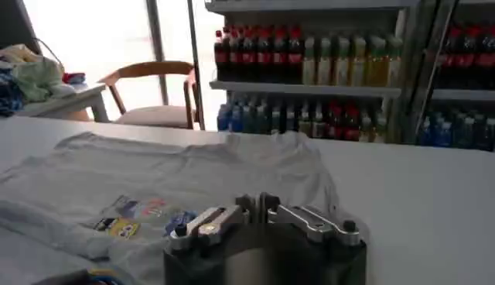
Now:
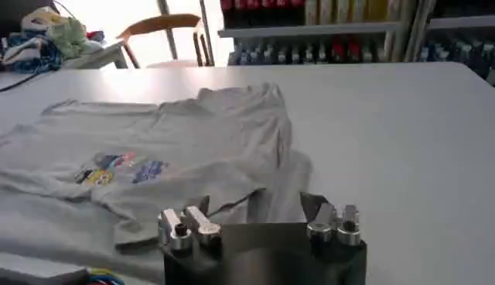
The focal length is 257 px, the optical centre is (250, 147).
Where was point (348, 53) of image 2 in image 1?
[345, 115]
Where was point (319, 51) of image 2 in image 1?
[315, 111]
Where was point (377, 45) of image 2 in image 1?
[375, 109]
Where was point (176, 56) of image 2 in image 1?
[167, 102]
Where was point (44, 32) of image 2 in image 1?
[8, 71]
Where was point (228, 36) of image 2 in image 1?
[221, 88]
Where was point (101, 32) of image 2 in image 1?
[82, 74]
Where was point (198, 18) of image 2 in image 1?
[191, 68]
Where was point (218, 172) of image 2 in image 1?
out of view
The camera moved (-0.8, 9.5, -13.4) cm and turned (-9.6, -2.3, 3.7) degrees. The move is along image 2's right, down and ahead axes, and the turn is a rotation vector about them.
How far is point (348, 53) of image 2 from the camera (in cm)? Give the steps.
Same point in image 1: (345, 115)
Lens distortion: small
Corrected for the turn = (345, 115) rotated by (9.6, 2.3, -3.7) degrees = (357, 62)
Parallax in x = 357 − 348 = 9 px, too small to triangulate
Depth by eye ≈ 128.3 cm
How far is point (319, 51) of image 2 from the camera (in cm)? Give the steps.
Same point in image 1: (315, 111)
Lens distortion: small
Corrected for the turn = (315, 111) rotated by (9.6, 2.3, -3.7) degrees = (325, 60)
Parallax in y = 60 − 51 = 9 px, too small to triangulate
Depth by eye ≈ 137.2 cm
